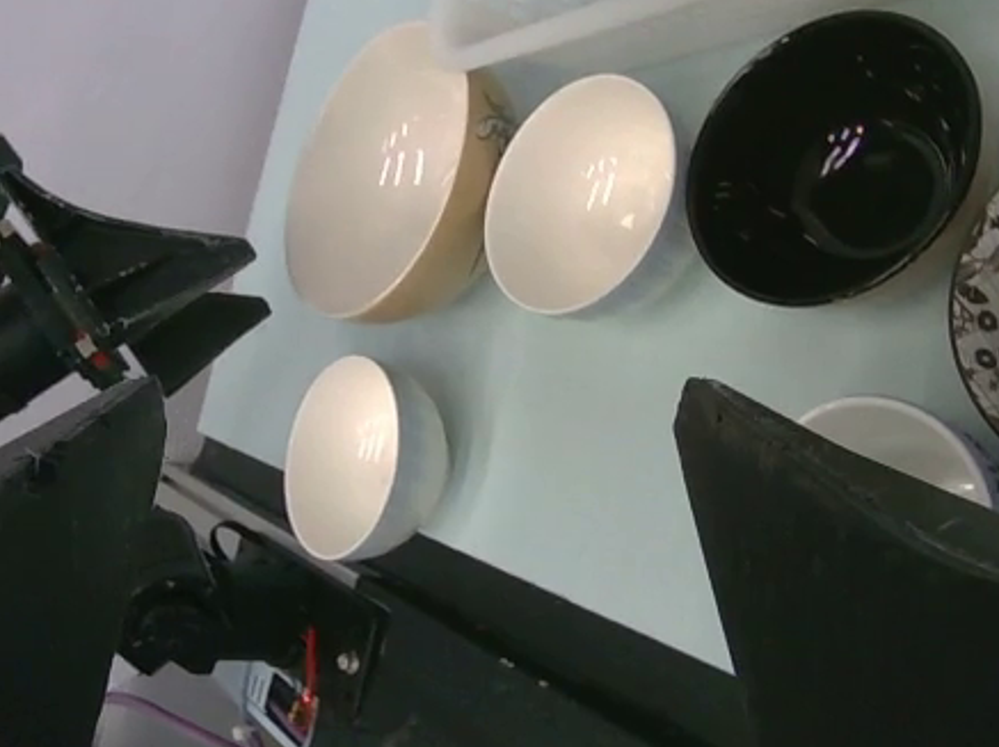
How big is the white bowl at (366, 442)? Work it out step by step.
Real span ≈ 11.3 cm
Opposite edges: (365, 359), (365, 556)
Span in pixels = 556 - 359 = 197 px
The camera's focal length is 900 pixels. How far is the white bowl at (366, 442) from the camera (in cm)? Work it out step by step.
Distance = focal length × real span / span in pixels = 900 × 11.3 / 197 = 51.6 cm
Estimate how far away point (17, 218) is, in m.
0.462
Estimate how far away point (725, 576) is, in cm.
12.8
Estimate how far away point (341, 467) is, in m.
0.560
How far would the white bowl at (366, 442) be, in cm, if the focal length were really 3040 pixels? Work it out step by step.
Distance = focal length × real span / span in pixels = 3040 × 11.3 / 197 = 174.4 cm
